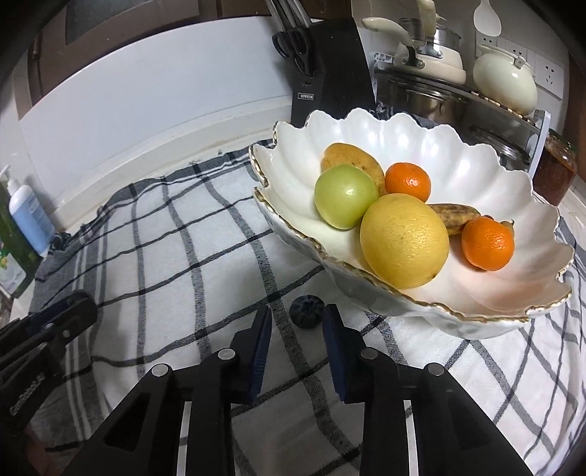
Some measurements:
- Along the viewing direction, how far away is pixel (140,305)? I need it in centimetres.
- About 14.9 centimetres
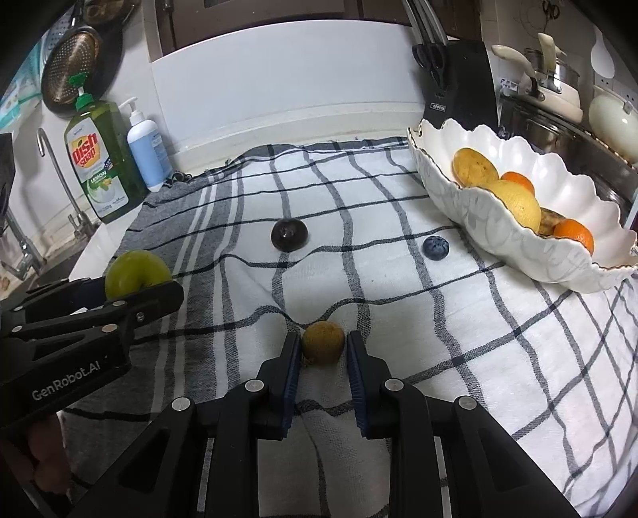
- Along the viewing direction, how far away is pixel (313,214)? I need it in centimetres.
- About 23.3 centimetres
